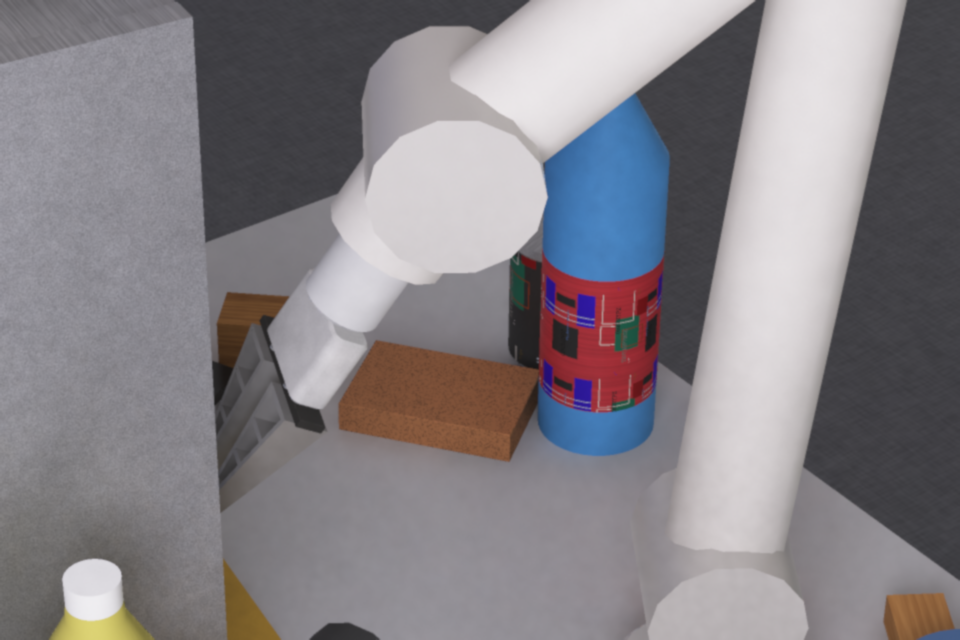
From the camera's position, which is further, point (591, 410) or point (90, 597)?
point (591, 410)

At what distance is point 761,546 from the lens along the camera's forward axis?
1628 mm

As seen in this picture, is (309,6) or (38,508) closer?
(38,508)

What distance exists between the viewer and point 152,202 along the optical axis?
1.367 metres

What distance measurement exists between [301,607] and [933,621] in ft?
1.408

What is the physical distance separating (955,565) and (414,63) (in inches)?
70.93

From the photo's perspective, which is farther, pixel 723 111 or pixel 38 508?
pixel 723 111

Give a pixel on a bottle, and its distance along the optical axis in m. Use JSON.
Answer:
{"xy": [603, 284], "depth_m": 1.892}

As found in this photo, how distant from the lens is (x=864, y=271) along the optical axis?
3652mm

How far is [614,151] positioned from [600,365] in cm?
17.3

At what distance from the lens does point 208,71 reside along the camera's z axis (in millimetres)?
4096

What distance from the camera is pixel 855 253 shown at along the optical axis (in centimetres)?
368.9

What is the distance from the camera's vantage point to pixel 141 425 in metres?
1.437

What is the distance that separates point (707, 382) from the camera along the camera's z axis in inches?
62.08

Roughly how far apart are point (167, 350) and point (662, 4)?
1.053 feet

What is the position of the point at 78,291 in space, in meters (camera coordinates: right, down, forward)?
(-0.206, -0.015, 1.371)

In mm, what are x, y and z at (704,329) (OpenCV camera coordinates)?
(133, 6, 1574)

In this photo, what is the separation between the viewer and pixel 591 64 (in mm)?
1430
